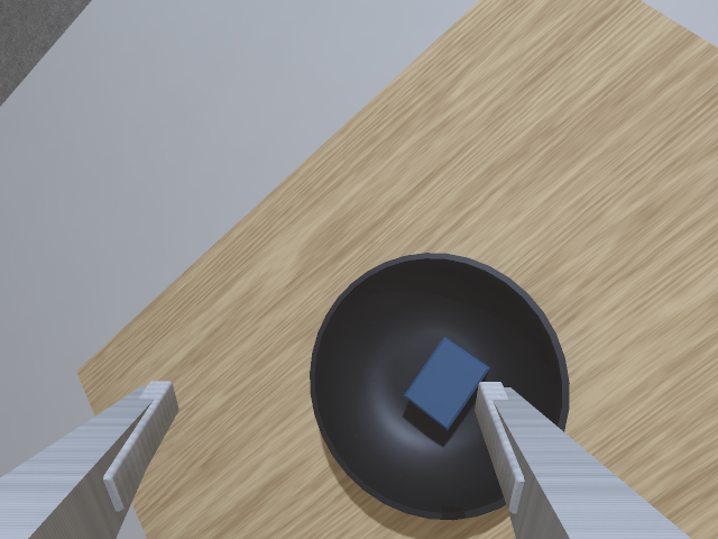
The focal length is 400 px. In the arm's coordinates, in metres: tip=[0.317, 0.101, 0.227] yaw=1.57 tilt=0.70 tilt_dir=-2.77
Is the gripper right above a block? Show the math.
Block: pixel (447, 382)
Where the gripper would land if lowered vertically: (413, 372)
Gap right in the image: about 0.021 m
Gap up in the image: about -0.004 m
Image right, in the arm's axes = (cos(yaw), sin(yaw)) = (cos(1.57), sin(1.57)) = (0.001, 1.000)
Image up, in the arm's axes = (-sin(yaw), cos(yaw)) = (-1.000, 0.001)
Move = gap right * image right + gap up * image up = 0.021 * (0.001, 1.000) + (-0.004) * (-1.000, 0.001) = (0.004, 0.021) m
Target = tip + move = (0.317, 0.101) + (0.004, 0.021) = (0.321, 0.122) m
Distance to move = sqrt(0.004^2 + 0.021^2) = 0.021 m
Lined up (within 0.02 m)? 0.021 >= 0.02, so no
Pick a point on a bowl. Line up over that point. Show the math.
Bowl: pixel (390, 355)
Where the gripper would land if lowered vertically: (413, 372)
Gap right in the image: about -0.013 m
Gap up in the image: about 0.009 m
Image right, in the arm's axes = (cos(yaw), sin(yaw)) = (cos(1.57), sin(1.57)) = (0.001, 1.000)
Image up, in the arm's axes = (-sin(yaw), cos(yaw)) = (-1.000, 0.001)
Move = gap right * image right + gap up * image up = -0.013 * (0.001, 1.000) + 0.009 * (-1.000, 0.001) = (-0.009, -0.013) m
Target = tip + move = (0.317, 0.101) + (-0.009, -0.013) = (0.308, 0.088) m
Distance to move = sqrt((-0.009)^2 + (-0.013)^2) = 0.016 m
Already lined up (within 0.02 m)? 0.016 < 0.02, so yes
